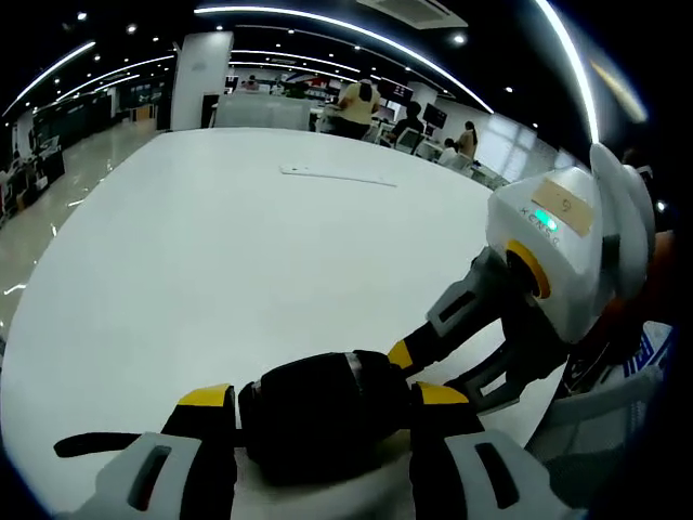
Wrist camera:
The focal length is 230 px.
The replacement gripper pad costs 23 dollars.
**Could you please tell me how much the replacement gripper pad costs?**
23 dollars

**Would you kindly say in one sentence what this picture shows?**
It shows grippers with yellow-marked tips holding a black object over a white table in an office with people in the background.

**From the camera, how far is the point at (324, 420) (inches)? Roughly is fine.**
3 inches or so.

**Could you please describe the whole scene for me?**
A wide-angle view shows a large white table in an office, with gripper jaws holding a dark object in the foreground and a second white gripper device reaching in from the right. In the background, several people are near desks and monitors. Bright strip lights run across a dark ceiling.

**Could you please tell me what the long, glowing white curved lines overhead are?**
Ceiling strip lights

